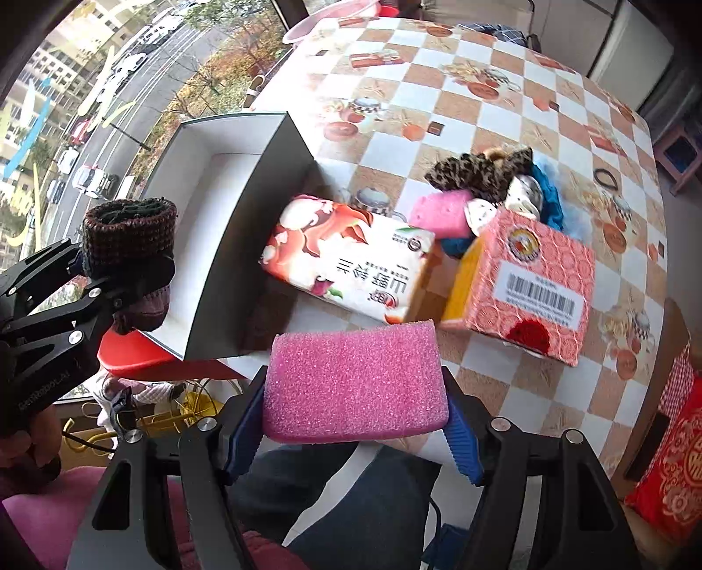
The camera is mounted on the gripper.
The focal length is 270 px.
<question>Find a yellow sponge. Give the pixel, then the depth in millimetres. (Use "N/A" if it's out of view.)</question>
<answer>N/A</answer>
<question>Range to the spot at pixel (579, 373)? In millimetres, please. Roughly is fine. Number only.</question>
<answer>236</answer>
